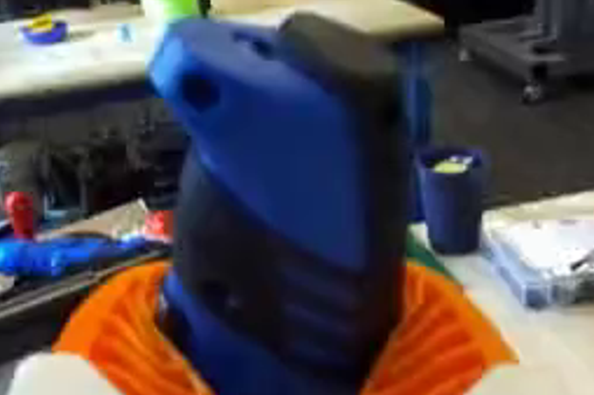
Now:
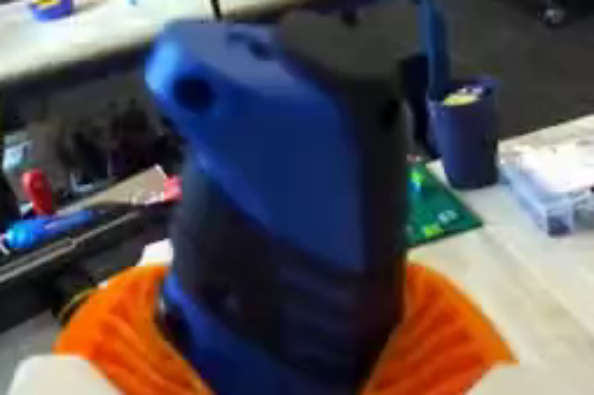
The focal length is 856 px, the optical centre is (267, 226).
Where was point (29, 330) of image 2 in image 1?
hidden
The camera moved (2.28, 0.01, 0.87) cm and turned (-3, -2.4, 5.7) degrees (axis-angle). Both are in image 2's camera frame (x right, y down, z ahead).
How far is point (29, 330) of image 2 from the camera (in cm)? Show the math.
In image 1: hidden, so can't triangulate
Depth by eye ≈ 30.2 cm
